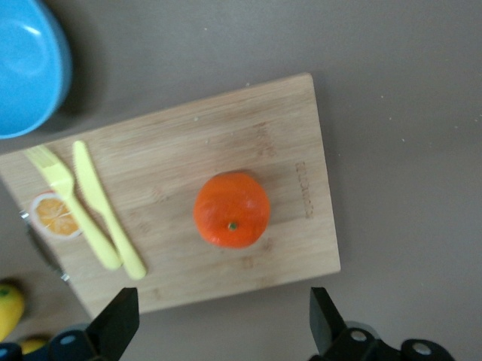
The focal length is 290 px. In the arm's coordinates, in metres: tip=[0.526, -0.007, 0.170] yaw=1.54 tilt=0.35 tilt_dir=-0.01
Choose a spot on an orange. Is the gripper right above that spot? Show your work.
Orange: pixel (231, 206)
Spot straight below the gripper: (230, 203)
Gap right in the picture ≈ 0.001 m
Gap up in the picture ≈ -0.002 m
Picture right, in the arm's axes = (cos(yaw), sin(yaw)) = (cos(1.54), sin(1.54)) = (0.031, 1.000)
Picture up, in the arm's axes = (-sin(yaw), cos(yaw)) = (-1.000, 0.031)
Move = gap right * picture right + gap up * picture up = 0.001 * (0.031, 1.000) + (-0.002) * (-1.000, 0.031) = (0.002, 0.001) m
New position = tip + move = (0.526, -0.007) + (0.002, 0.001) = (0.528, -0.006) m
Length of the move = sqrt(0.002^2 + 0.001^2) = 0.002 m
Lined up (within 0.02 m)? 0.002 < 0.02, so yes
